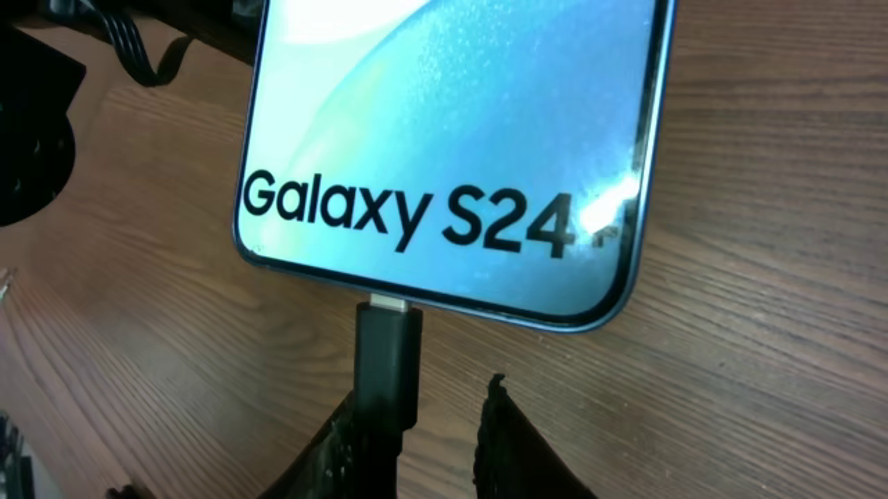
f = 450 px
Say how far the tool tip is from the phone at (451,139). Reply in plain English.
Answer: Right now, the phone at (451,139) is 5.8 centimetres from the gripper tips.
